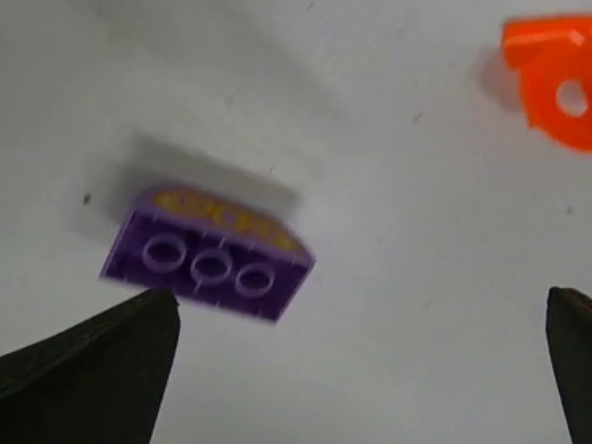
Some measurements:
For a viewer looking at a mirror reflection of this photo, which item sits on the left-hand side, the purple lego at pixel (207, 255) or the rounded red-orange lego at pixel (580, 80)? Answer in JSON.
Answer: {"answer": "the rounded red-orange lego"}
Is the gripper's horizontal pixel coordinate smaller or larger than the purple lego at pixel (207, 255)'s, when x is measured from the right edge of the camera image? Answer in JSON.
Answer: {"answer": "smaller"}
I want a half-size crop that excludes the rounded red-orange lego at pixel (580, 80). Which half do I discard, right or left? Answer in JSON.
Answer: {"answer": "right"}
